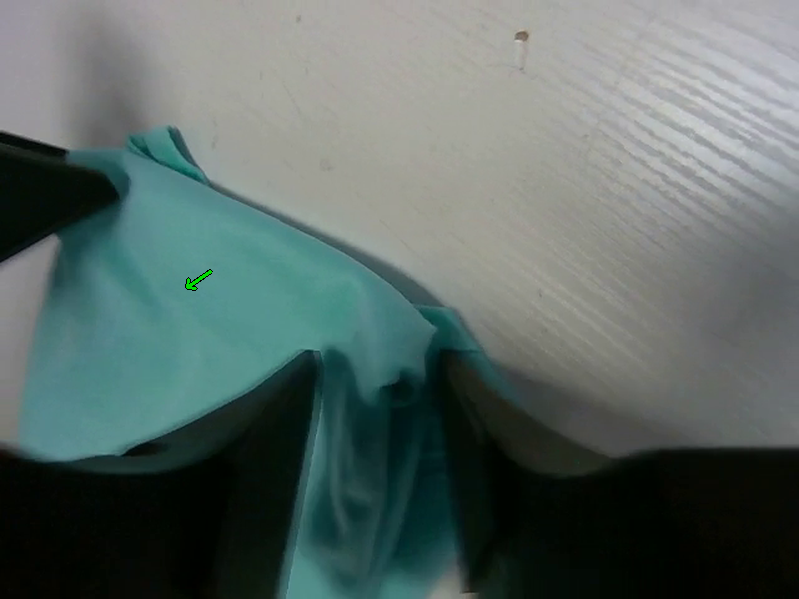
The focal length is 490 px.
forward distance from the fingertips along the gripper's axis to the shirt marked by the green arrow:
52 mm
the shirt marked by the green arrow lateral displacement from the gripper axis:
left by 82 mm
